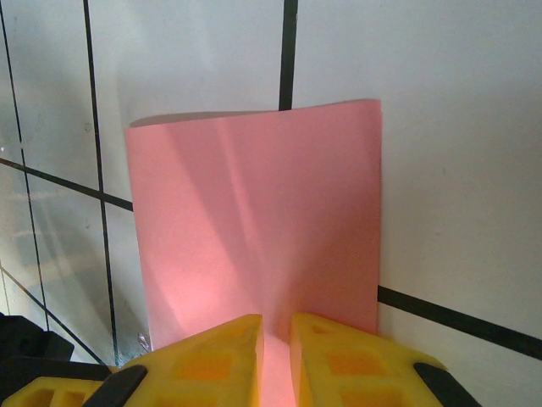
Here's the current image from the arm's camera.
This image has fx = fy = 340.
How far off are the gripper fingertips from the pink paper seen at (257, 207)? 3 cm
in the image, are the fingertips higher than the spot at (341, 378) yes
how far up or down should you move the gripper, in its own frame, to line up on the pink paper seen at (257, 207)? up: 3 cm
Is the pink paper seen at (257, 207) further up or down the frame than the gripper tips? up
